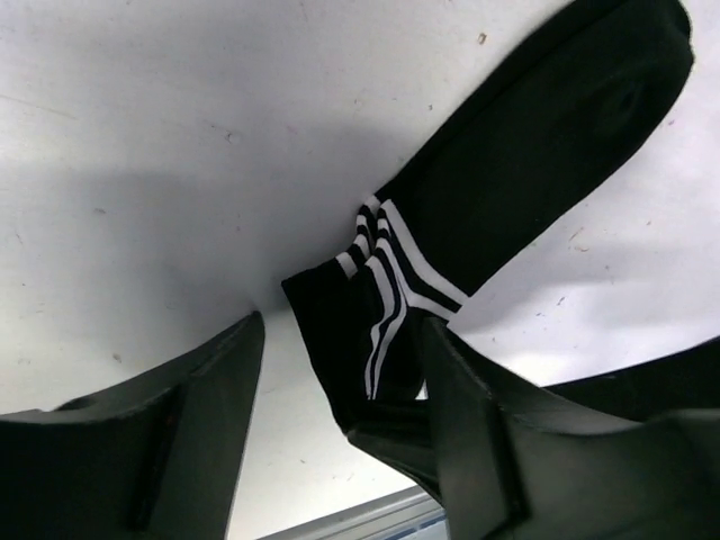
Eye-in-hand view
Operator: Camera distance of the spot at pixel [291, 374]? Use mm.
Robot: 179 mm
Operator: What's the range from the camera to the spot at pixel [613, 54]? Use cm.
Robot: 14.0 cm
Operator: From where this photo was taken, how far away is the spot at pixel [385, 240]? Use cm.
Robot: 14.9 cm
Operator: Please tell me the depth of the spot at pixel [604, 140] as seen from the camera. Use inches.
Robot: 6.5 in
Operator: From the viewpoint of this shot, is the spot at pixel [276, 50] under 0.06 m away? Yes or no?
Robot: no
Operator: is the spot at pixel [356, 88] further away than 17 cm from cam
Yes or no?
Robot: no
